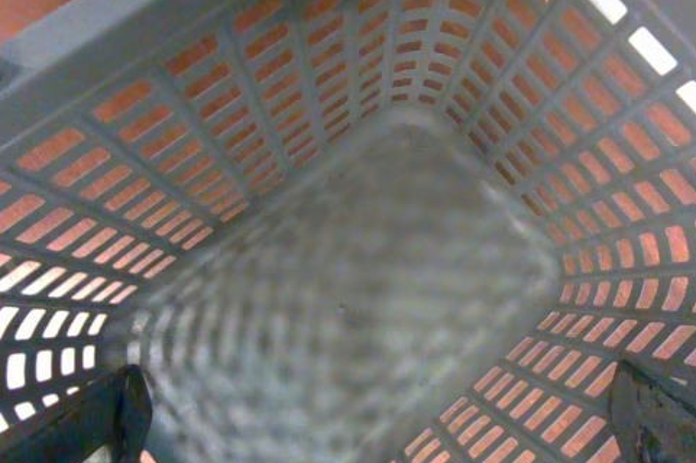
from the fingertips, is the grey basket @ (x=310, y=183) under 20 cm away
(A) No (B) Yes
-> A
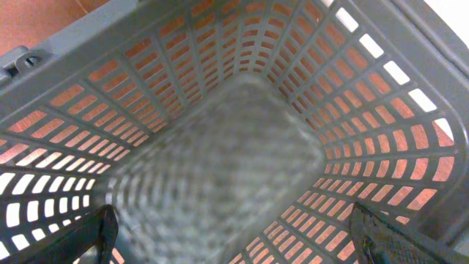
from the fingertips, is the grey basket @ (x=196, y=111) under 60 cm away
(A) No (B) Yes
-> B
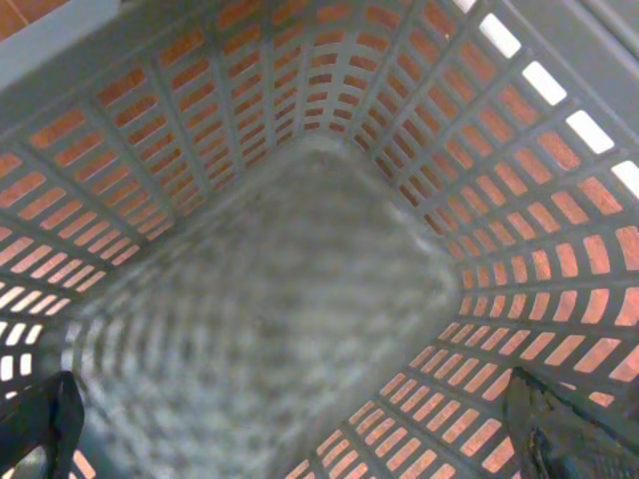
from the fingertips, is the grey basket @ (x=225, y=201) under 20 cm away
(A) Yes (B) No
-> B
